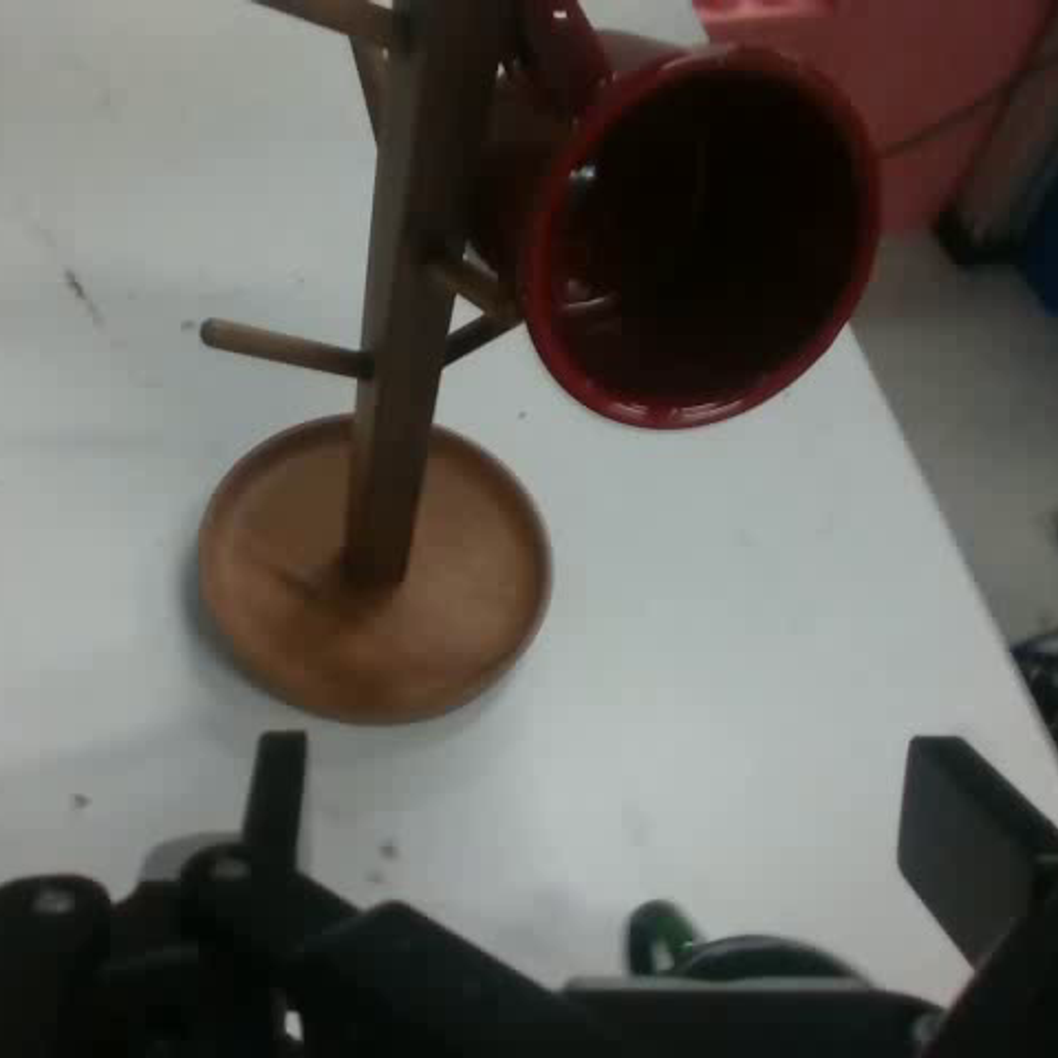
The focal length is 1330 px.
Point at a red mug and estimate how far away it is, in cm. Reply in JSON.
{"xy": [679, 199], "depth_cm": 41.7}
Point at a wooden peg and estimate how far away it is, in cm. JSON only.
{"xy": [225, 336], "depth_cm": 41.3}
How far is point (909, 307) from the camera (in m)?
1.54
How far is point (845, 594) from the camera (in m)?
0.58
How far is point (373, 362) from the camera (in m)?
0.44
